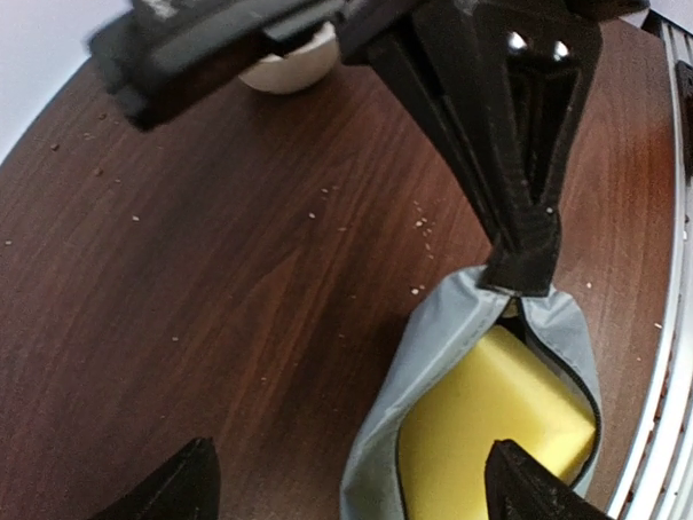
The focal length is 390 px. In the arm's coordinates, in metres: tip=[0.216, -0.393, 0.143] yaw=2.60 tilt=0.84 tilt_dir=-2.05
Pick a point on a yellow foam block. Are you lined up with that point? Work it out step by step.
Yellow foam block: at (501, 395)
Going straight down, the gripper lands at: (360, 453)
Gap right in the picture ≈ 0.048 m
Gap up in the picture ≈ 0.019 m
Picture right, in the arm's axes = (cos(yaw), sin(yaw)) = (cos(2.60), sin(2.60)) = (-0.857, 0.516)
Picture up, in the arm's axes = (-sin(yaw), cos(yaw)) = (-0.516, -0.857)
Move = gap right × picture right + gap up × picture up = 0.048 × (-0.857, 0.516) + 0.019 × (-0.516, -0.857) = (-0.051, 0.008) m
Goal = tip + move = (0.216, -0.393) + (-0.051, 0.008) = (0.165, -0.385) m
Length of the move = √((-0.051)² + 0.008²) = 0.052 m
Lined up (within 0.02 m)? 0.052 ≥ 0.02, so no
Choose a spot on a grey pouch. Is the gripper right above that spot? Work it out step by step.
Grey pouch: at (459, 310)
Going straight down, the gripper lands at: (360, 453)
Gap right in the picture ≈ 0.034 m
Gap up in the picture ≈ 0.048 m
Picture right, in the arm's axes = (cos(yaw), sin(yaw)) = (cos(2.60), sin(2.60)) = (-0.857, 0.516)
Picture up, in the arm's axes = (-sin(yaw), cos(yaw)) = (-0.516, -0.857)
Move = gap right × picture right + gap up × picture up = 0.034 × (-0.857, 0.516) + 0.048 × (-0.516, -0.857) = (-0.054, -0.024) m
Goal = tip + move = (0.216, -0.393) + (-0.054, -0.024) = (0.162, -0.417) m
Length of the move = √((-0.054)² + (-0.024)²) = 0.059 m
Lined up (within 0.02 m)? 0.059 ≥ 0.02, so no
